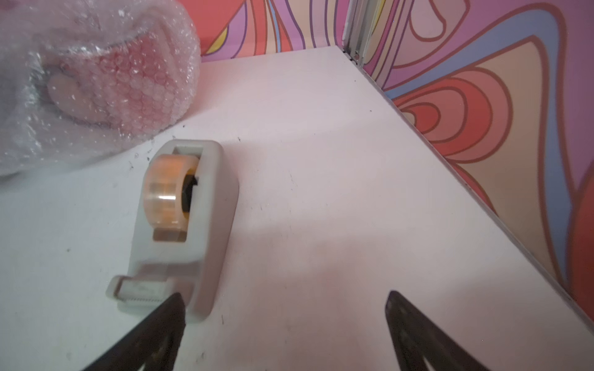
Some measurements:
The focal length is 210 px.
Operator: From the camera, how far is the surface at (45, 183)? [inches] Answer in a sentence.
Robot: In camera coordinates, the surface at (45, 183) has a depth of 7.4 inches.
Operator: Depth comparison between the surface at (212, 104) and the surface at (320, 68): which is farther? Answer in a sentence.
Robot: Depth comparison of the surface at (212, 104) and the surface at (320, 68): the farther is the surface at (320, 68).
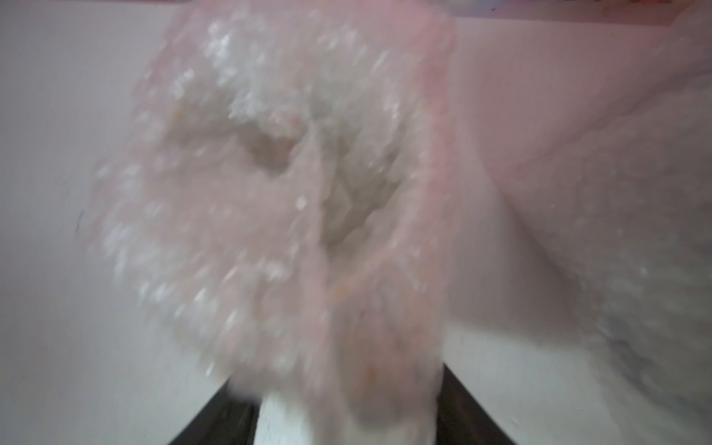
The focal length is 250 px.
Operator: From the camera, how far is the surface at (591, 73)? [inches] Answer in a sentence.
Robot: In camera coordinates, the surface at (591, 73) has a depth of 6.2 inches.
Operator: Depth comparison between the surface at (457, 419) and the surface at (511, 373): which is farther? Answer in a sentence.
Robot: Depth comparison of the surface at (457, 419) and the surface at (511, 373): the farther is the surface at (511, 373).
